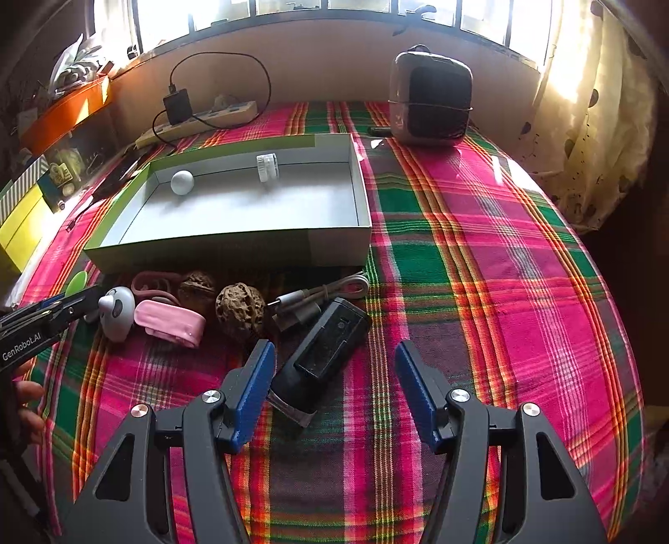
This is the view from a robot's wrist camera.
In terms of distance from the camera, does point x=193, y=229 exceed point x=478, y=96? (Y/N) N
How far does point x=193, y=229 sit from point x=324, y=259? approx. 126 millimeters
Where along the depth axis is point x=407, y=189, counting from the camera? approx. 232 millimeters
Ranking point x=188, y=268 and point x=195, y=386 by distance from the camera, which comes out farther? point x=188, y=268
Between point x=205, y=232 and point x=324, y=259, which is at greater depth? point x=205, y=232
